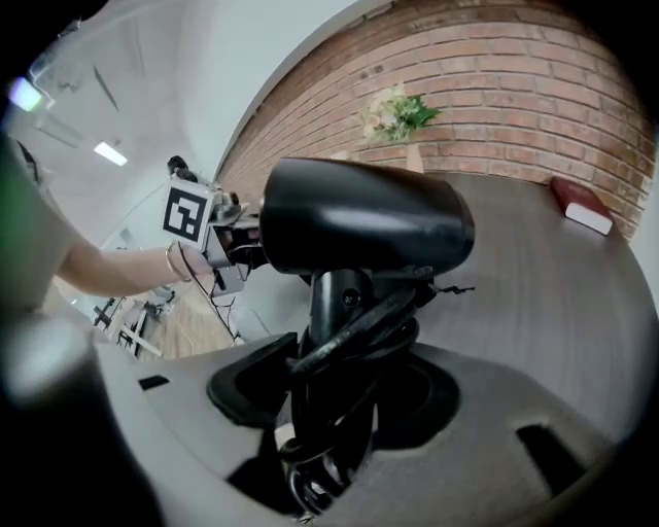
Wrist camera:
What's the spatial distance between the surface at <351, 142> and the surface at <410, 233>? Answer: The distance of the surface at <351, 142> from the surface at <410, 233> is about 834 millimeters.
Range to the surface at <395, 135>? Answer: The surface at <395, 135> is at a depth of 371 millimeters.
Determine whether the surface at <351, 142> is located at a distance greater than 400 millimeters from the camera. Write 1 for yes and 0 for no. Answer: 1
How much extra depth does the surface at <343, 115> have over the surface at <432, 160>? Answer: The extra depth of the surface at <343, 115> over the surface at <432, 160> is 99 millimeters.
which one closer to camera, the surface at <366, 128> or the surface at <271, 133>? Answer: Between the surface at <366, 128> and the surface at <271, 133>, the lens is nearest to the surface at <366, 128>.
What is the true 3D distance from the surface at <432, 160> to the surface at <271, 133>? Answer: The Euclidean distance from the surface at <432, 160> to the surface at <271, 133> measures 1146 millimeters.
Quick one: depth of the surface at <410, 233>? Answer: The camera sees the surface at <410, 233> at a depth of 71 millimeters.
